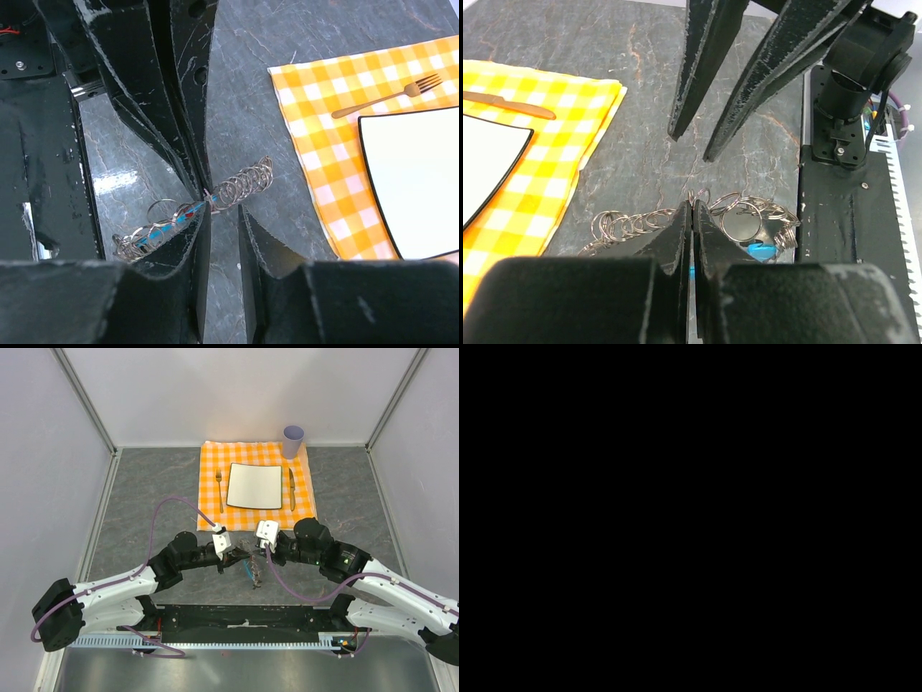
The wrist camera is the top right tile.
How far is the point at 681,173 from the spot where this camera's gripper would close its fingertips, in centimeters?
22.1

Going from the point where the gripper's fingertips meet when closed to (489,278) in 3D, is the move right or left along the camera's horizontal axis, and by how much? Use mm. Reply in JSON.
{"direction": "left", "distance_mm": 22}

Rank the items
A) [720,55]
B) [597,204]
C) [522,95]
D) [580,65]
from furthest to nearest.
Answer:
[580,65]
[522,95]
[597,204]
[720,55]

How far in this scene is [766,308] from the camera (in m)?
0.030

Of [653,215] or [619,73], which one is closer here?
[653,215]

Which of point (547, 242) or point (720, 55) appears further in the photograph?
point (547, 242)

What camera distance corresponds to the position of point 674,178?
364 millimetres

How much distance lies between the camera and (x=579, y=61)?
19.42 inches

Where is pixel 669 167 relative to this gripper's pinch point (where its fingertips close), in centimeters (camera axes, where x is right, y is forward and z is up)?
(-3.5, 22.4, 2.6)

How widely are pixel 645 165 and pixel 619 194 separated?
53 millimetres

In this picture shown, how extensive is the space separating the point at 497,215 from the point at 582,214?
3.85 inches

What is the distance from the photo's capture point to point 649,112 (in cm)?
42.6

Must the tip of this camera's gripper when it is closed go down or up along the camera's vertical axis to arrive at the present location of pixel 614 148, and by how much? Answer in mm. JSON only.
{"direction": "up", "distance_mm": 53}

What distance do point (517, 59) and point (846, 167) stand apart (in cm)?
56.6

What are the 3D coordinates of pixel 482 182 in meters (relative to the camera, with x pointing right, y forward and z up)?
(-0.263, 0.341, -0.011)

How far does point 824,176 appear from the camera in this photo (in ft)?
1.194

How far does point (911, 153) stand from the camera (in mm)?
384

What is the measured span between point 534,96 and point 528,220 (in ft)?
0.711

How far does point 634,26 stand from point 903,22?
0.450m

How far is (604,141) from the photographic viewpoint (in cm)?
39.6

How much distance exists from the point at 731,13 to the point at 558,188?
304 mm

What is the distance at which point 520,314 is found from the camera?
0.097ft

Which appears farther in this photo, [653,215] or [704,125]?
[704,125]

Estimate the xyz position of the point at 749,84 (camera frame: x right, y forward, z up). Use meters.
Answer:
(0.019, 0.101, 0.032)

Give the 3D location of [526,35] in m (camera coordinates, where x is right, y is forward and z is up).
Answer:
(-0.327, 0.537, 0.266)

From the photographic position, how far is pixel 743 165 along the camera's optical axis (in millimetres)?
376

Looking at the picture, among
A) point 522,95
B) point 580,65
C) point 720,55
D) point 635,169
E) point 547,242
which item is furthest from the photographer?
point 580,65
